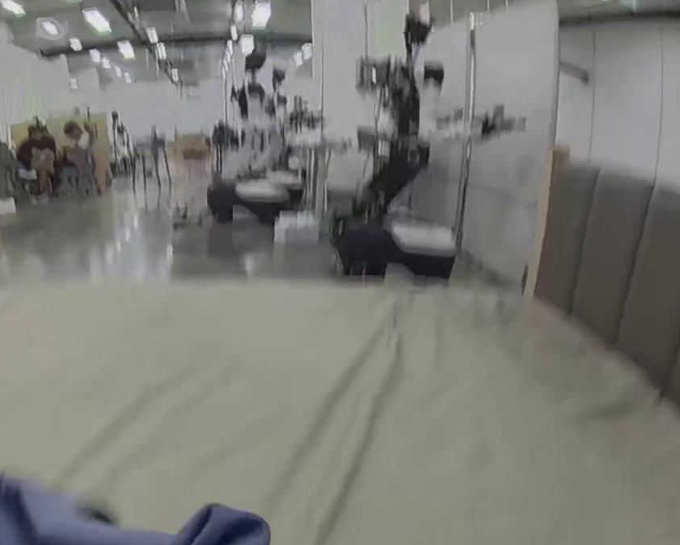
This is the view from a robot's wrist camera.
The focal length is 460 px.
Estimate the distance that separates the point at column 233, row 426 and the point at column 511, row 489. Report lengths in m. Tell me briefly. 0.31 m or so.
Which one's nearer, the point at column 352, row 211 or the point at column 462, row 450? Tell me briefly. I'd say the point at column 462, row 450.
Report the depth value at the point at column 233, row 426. Report lengths in m. Tell me briefly. Its depth is about 0.47 m.
Estimate the depth separation of the point at column 271, row 106 relative to the point at column 511, row 489. Report lengths in m. Tell me briefly. Around 3.52 m deeper.
quick check: the point at column 307, row 123 or the point at column 336, row 40 closer to cam? Tell me briefly. I'd say the point at column 307, row 123.
